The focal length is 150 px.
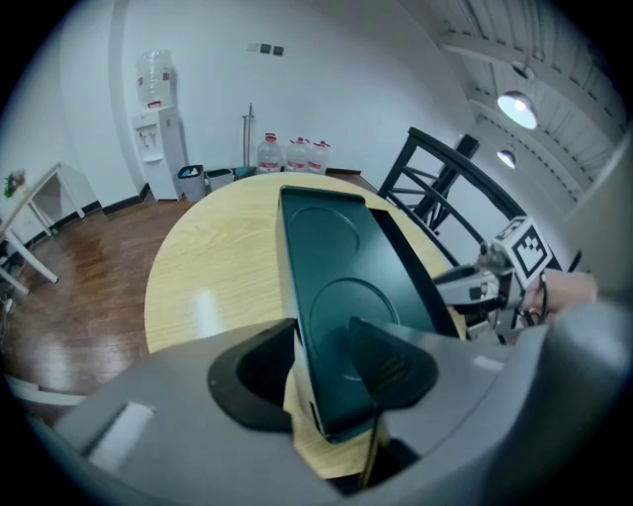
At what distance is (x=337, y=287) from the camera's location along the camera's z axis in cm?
13.2

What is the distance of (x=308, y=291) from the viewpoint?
0.12m

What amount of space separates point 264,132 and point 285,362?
181.1 cm

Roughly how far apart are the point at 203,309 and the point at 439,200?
3.115 feet

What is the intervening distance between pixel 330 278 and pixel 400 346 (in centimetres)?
7.9

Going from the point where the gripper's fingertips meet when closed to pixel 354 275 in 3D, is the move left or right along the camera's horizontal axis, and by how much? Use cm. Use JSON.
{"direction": "right", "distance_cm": 3.1}

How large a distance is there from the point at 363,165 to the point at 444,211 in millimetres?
1864

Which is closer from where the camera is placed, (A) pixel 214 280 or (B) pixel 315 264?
(B) pixel 315 264

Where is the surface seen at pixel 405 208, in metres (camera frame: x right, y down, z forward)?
(0.532, -0.262, 0.788)

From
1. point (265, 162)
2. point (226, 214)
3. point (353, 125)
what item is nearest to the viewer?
point (226, 214)

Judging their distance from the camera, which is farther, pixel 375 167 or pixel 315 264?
pixel 375 167

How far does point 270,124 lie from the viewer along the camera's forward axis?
1194mm

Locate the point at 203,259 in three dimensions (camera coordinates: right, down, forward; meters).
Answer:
(-0.158, 0.011, 0.180)

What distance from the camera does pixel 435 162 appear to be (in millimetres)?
2405

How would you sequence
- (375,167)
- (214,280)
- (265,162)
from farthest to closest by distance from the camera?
(375,167) → (265,162) → (214,280)

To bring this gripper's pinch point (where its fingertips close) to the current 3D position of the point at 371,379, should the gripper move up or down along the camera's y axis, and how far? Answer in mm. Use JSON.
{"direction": "down", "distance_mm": 47}

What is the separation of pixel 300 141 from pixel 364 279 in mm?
1750

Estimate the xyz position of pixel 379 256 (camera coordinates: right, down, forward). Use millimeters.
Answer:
(76, 5, 169)

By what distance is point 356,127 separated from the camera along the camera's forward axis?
1592mm

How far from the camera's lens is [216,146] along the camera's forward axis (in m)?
1.12

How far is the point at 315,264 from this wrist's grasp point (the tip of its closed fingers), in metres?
0.05

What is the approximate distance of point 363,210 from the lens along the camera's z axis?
217mm

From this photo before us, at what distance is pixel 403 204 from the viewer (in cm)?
79.6

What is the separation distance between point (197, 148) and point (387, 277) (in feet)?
5.93

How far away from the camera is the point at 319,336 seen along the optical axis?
104 millimetres

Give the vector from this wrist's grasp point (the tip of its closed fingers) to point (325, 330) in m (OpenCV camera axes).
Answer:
(0.001, 0.012, 0.004)

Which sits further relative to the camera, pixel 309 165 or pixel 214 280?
pixel 309 165
